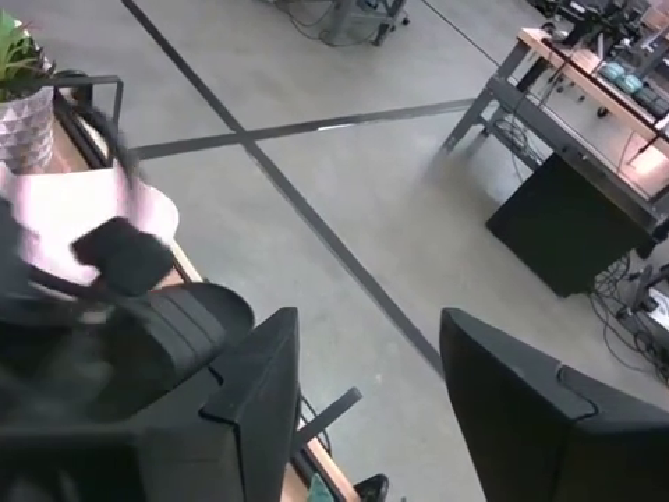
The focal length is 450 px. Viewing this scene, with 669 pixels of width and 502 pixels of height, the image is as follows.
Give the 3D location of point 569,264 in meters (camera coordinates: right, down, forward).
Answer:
(1.236, 0.070, 2.379)

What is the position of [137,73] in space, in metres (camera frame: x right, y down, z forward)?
(-0.981, -0.883, 2.253)

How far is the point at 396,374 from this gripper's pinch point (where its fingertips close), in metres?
1.688

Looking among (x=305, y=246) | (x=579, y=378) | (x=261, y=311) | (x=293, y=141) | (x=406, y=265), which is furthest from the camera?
(x=293, y=141)

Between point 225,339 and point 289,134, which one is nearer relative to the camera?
point 225,339

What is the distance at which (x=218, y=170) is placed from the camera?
2019mm

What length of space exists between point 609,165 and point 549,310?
2.826 ft

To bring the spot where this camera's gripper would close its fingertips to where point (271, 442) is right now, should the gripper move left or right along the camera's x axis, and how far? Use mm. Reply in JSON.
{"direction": "left", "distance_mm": 22}

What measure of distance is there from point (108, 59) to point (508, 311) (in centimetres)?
232.8

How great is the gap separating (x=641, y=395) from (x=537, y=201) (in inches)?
43.31

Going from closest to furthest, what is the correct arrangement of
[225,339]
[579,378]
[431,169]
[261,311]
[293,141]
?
[579,378]
[225,339]
[261,311]
[293,141]
[431,169]

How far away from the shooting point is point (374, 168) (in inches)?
100.57

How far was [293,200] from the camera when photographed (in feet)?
6.899

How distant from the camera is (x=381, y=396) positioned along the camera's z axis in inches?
64.30

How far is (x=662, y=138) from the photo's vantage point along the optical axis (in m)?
2.207

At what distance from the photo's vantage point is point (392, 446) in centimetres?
152.9

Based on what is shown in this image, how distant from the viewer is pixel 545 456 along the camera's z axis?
63 mm

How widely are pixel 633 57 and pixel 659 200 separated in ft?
2.755

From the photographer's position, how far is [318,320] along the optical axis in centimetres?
173.0

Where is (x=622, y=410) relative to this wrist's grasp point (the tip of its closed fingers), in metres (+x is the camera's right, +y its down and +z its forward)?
(0.027, 0.004, -0.049)

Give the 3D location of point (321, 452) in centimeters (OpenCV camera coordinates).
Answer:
(-1.4, 21.6, 48.8)

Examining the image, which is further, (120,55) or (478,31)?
(478,31)

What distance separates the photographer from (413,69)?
12.189ft

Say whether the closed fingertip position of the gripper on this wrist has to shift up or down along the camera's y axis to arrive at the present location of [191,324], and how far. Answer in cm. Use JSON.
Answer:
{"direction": "down", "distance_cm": 5.2}

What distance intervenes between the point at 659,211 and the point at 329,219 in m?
1.755

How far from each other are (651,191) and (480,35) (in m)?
3.362

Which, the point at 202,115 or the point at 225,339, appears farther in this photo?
the point at 202,115
